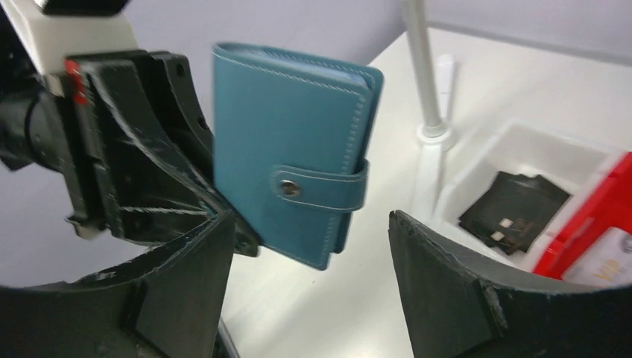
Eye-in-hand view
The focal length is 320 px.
<question>How far is it, along the gripper's heading, from the fingertips to the card holder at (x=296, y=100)?</question>
<answer>3.4 centimeters.</answer>
<question>Tell me the sideways offset of the card holder relative to the end effector.</question>
<answer>Left 0.6 centimeters.</answer>
